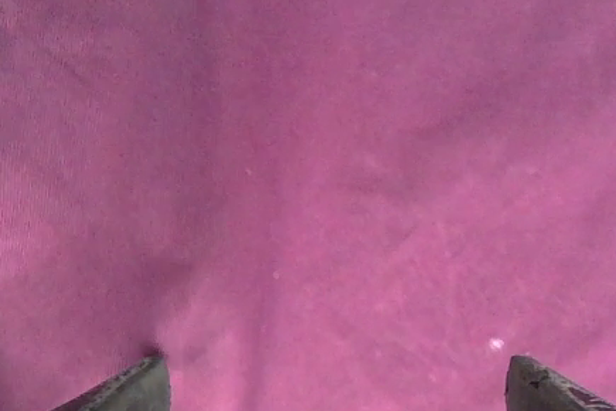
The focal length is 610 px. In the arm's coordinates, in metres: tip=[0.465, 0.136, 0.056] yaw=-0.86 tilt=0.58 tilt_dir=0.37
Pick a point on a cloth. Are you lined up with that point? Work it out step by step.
Cloth: at (354, 175)
Going straight down, the gripper lands at: (310, 315)
Gap right in the picture ≈ 0.013 m
Gap up in the picture ≈ 0.041 m
Picture right, in the arm's axes = (cos(yaw), sin(yaw)) = (cos(-0.86), sin(-0.86)) = (0.652, -0.758)
Picture up, in the arm's axes = (-sin(yaw), cos(yaw)) = (0.758, 0.652)
Move = gap right × picture right + gap up × picture up = 0.013 × (0.652, -0.758) + 0.041 × (0.758, 0.652) = (0.040, 0.017) m
New position = tip + move = (0.465, 0.136) + (0.040, 0.017) = (0.505, 0.153) m
Length of the move = √(0.040² + 0.017²) = 0.043 m
Lined up (within 0.02 m)? 0.043 ≥ 0.02, so no
